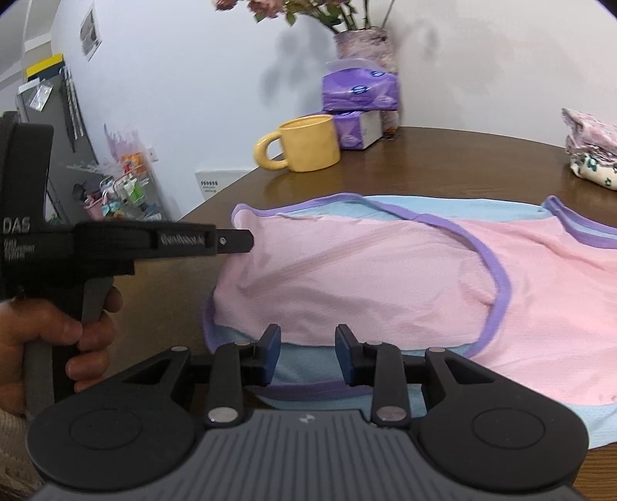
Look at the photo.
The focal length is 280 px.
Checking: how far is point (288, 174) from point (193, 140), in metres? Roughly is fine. Around 0.91 metres.
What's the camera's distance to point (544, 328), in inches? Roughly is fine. The depth is 6 inches.
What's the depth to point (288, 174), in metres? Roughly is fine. Point (288, 174) sits about 0.47 metres away.
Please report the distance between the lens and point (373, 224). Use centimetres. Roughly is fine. I'd say 28 centimetres.
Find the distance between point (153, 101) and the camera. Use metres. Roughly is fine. Around 1.13 metres.
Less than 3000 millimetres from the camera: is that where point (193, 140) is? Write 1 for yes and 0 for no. 1
